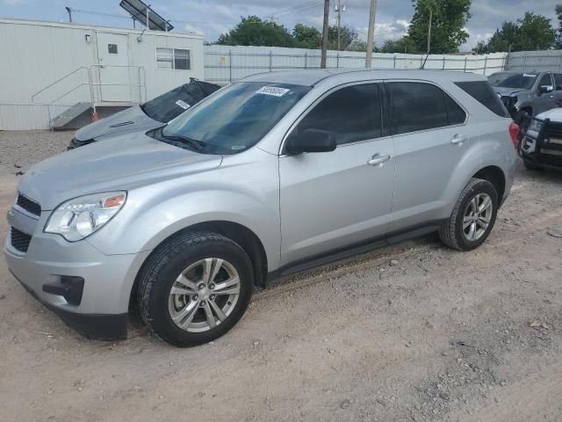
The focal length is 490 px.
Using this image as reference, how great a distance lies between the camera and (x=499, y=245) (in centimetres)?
524

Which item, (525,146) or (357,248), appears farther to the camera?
(525,146)

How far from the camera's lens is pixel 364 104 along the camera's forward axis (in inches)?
157

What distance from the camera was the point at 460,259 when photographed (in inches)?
191

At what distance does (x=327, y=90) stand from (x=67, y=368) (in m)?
2.65

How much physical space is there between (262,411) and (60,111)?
14.9 m

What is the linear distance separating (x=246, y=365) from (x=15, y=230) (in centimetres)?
178

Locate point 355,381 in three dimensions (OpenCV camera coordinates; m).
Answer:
(0.45, 1.03, 2.97)

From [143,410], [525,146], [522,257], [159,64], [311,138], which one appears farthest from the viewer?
[159,64]

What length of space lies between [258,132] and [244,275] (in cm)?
104

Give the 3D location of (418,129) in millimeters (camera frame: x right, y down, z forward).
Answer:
(1197, -708, 4270)

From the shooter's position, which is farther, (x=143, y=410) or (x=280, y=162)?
(x=280, y=162)

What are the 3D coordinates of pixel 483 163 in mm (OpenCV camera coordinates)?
(1939, -450, 4695)

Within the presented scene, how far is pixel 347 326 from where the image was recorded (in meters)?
3.59

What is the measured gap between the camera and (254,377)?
9.87 feet

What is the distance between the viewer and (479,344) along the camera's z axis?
338 cm

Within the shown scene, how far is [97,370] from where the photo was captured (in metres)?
3.05

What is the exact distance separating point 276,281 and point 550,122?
6093 mm

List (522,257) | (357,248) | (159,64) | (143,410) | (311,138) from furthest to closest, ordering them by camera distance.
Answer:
(159,64) > (522,257) > (357,248) > (311,138) > (143,410)

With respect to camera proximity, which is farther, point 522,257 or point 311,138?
point 522,257

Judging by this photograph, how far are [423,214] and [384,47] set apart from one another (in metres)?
65.7

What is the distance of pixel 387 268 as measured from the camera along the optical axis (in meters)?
4.61

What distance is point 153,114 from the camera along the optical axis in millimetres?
8148
